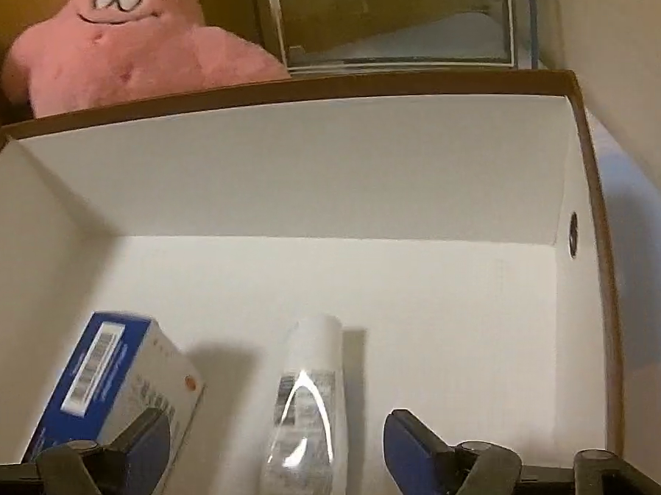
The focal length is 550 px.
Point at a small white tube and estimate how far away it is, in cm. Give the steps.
Position in the image: (305, 472)
Opposite edges: (269, 441), (346, 447)
Size in pixels = sqrt((346 - 269)^2 + (447 - 441)^2) = 77 px
Physical size ≈ 3.7 cm
Depth = focal length * physical size / size in pixels = 550 * 3.7 / 77 = 26.4 cm
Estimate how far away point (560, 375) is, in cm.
24.0
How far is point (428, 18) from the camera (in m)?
0.355
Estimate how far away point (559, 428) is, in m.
0.220
